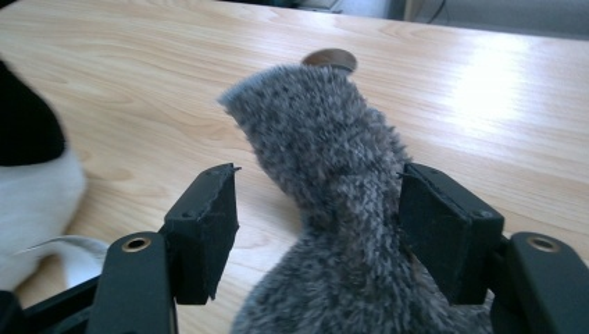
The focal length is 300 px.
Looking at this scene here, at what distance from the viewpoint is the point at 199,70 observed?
0.290m

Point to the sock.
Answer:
(334, 181)

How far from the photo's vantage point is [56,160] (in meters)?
0.174

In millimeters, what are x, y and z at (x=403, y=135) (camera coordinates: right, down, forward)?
(75, -21, 205)

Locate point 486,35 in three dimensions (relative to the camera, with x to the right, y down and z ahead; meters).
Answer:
(0.167, -0.113, 0.259)

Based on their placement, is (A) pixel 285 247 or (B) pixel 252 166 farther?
(B) pixel 252 166

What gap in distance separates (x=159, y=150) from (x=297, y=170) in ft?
0.467

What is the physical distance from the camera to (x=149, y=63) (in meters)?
0.311

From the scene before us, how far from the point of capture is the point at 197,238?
2.77 inches

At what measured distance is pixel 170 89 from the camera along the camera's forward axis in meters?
0.276

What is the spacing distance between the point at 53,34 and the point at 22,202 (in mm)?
349

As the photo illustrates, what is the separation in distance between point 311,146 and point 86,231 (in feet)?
0.544

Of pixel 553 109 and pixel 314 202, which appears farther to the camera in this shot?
pixel 553 109

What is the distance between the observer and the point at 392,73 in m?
0.246

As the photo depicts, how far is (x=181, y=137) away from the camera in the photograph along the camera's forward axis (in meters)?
0.235

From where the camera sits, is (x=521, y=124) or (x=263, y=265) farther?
(x=521, y=124)

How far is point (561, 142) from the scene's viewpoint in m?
0.184

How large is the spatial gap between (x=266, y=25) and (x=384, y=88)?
16.0 centimetres
